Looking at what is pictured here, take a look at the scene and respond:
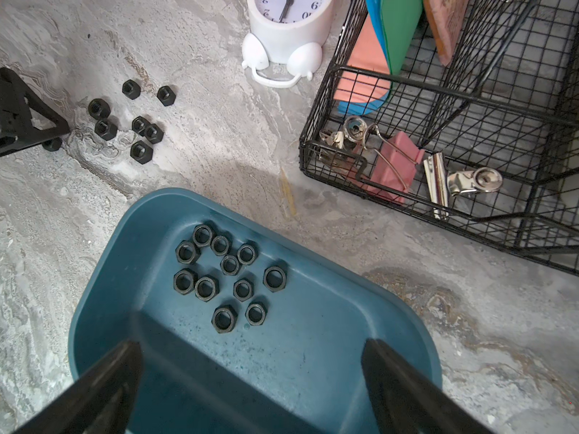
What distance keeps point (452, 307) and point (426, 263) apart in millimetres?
38

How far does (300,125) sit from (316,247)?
0.12 meters

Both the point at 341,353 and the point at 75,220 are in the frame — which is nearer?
the point at 341,353

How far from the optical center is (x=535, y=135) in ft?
0.81

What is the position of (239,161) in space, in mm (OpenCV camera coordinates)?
(-55, -55, 254)

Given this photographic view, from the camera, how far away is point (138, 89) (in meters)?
0.26

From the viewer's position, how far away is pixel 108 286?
0.607 ft

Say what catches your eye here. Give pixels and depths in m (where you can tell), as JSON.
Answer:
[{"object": "dozen nuts", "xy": [206, 289], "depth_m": 0.225}, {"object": "wire basket", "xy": [308, 149]}, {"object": "white clock", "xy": [287, 34], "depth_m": 0.234}, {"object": "storage box", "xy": [326, 338], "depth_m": 0.222}]

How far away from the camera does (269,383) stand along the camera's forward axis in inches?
8.56

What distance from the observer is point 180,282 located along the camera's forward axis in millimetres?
222

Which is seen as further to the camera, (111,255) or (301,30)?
(301,30)

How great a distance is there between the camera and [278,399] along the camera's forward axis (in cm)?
21.6

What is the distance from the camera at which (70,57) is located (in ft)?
0.92

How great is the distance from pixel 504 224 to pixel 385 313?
0.13m

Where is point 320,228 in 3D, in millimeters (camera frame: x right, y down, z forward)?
(27, 10, 241)

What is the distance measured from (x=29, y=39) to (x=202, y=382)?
0.47 metres

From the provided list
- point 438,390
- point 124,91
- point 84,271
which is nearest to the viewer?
point 438,390

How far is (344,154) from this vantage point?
0.596 feet
